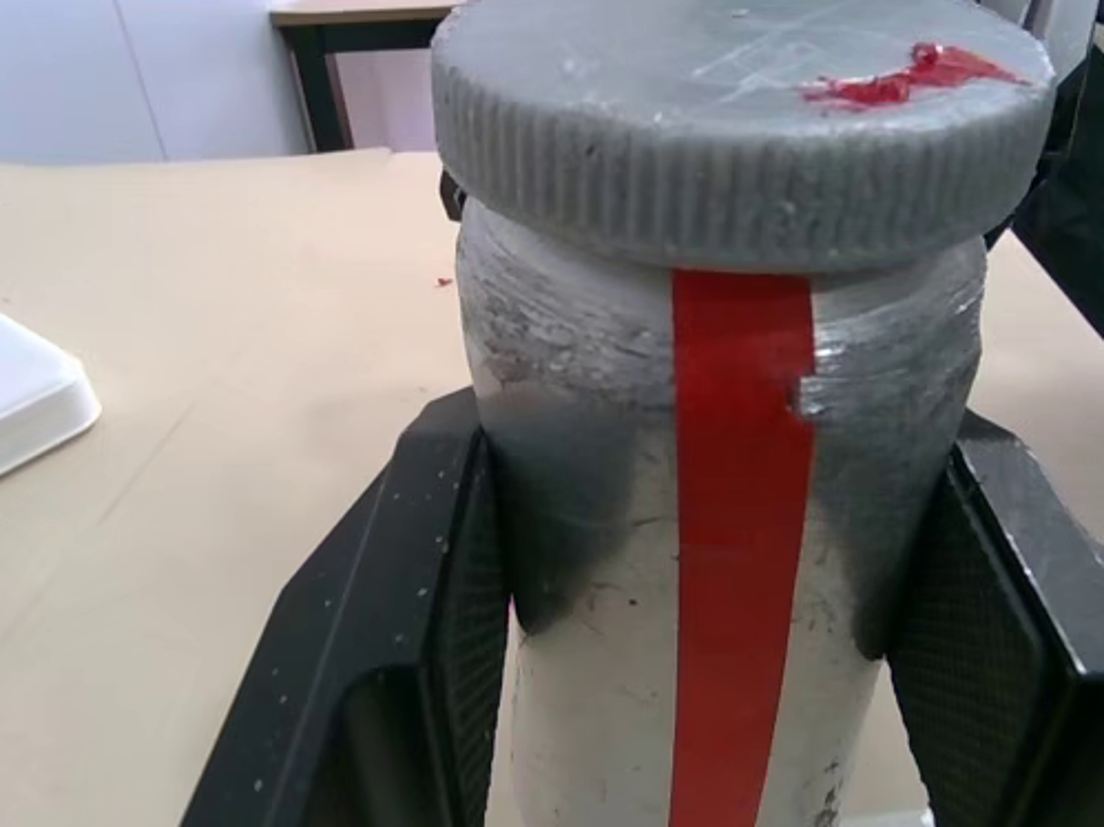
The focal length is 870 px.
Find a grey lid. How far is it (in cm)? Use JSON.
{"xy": [622, 107], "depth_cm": 5.7}
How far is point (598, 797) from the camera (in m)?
0.089
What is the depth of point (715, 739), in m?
0.080
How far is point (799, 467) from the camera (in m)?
0.063
